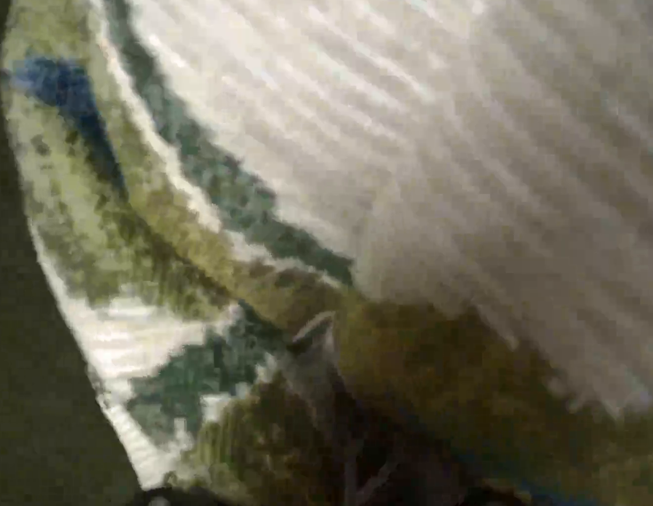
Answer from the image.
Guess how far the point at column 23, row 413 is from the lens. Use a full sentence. Relative to the camera, the point at column 23, row 413 sits at a depth of 309 mm.
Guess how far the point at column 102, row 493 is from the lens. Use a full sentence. Relative to the camera, the point at column 102, row 493 sits at a depth of 337 mm.
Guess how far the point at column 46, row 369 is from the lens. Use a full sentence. Relative to the camera, the point at column 46, row 369 sits at a depth of 311 mm.
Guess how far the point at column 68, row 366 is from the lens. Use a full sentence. Relative to the camera, the point at column 68, row 366 sits at a depth of 316 mm.
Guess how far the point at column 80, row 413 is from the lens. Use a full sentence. Relative to the camera, the point at column 80, row 413 sits at a depth of 322 mm.
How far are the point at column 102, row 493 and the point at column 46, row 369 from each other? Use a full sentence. In the real scene, the point at column 102, row 493 and the point at column 46, row 369 are separated by 108 mm, point to point.
